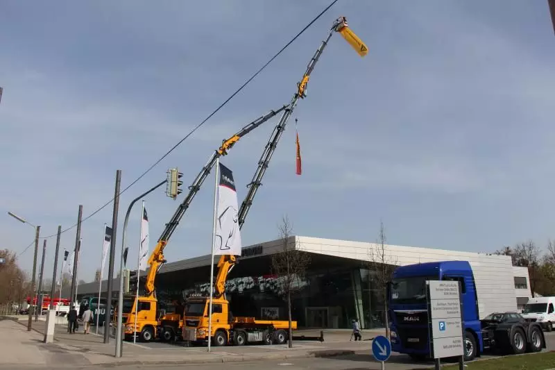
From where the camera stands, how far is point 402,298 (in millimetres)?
16828

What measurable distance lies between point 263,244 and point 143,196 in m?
24.3

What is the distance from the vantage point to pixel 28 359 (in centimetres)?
1712

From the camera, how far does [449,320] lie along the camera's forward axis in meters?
11.4

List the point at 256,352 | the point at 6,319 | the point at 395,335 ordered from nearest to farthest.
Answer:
1. the point at 395,335
2. the point at 256,352
3. the point at 6,319

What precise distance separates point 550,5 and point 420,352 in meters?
13.6

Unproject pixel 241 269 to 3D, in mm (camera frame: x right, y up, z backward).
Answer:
(-4463, -10571, -56375)

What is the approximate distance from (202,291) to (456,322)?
205ft

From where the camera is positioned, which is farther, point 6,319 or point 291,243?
point 6,319

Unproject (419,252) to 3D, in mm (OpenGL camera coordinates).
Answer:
(14489, -6872, -46094)

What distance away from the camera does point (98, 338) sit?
101 ft

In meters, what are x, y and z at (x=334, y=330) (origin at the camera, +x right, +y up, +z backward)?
(5.63, -14.34, -44.44)

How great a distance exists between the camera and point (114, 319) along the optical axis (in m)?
33.4

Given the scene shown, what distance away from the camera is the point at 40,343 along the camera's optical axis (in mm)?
25453

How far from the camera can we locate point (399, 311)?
656 inches

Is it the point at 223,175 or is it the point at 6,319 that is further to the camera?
the point at 6,319

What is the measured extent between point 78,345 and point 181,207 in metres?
10.3

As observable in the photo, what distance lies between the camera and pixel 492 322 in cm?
2103

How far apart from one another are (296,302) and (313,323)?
11.1 feet

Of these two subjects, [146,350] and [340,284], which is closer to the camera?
[146,350]

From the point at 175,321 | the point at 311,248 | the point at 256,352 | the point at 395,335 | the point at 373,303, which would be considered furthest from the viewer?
the point at 373,303

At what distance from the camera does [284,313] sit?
55.8m

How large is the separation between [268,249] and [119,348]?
23650 mm
